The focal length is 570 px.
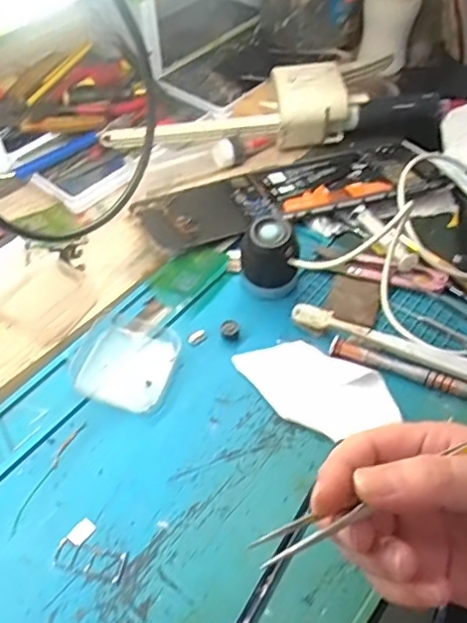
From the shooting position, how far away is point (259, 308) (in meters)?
0.42

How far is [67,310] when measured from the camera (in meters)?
0.42

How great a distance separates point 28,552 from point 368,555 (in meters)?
0.19

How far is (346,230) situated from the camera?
1.558ft

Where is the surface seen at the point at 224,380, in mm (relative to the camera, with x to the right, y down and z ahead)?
(-6, 46, 378)

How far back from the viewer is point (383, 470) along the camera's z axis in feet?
0.74

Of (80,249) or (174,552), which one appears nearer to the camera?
(174,552)

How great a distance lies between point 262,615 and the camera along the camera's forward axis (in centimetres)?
28.4

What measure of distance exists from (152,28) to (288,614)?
0.54m

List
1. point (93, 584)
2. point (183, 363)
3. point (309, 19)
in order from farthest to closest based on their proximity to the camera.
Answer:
point (309, 19) → point (183, 363) → point (93, 584)

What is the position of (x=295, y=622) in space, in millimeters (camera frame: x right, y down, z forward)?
(31, 158, 283)

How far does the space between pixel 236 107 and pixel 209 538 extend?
42.0 centimetres

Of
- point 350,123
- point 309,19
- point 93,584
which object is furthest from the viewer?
point 309,19

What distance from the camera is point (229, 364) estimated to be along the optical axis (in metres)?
0.39

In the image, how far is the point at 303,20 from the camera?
65.8 cm

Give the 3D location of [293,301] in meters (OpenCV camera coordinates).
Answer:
(0.044, -0.007, 0.425)

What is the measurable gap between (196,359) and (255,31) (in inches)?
17.35

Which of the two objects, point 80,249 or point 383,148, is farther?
point 383,148

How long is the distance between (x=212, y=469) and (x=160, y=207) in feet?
0.78

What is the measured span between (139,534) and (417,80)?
1.758 ft

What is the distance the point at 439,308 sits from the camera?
409mm

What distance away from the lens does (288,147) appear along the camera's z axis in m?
0.55

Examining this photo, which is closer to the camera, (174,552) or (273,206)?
(174,552)
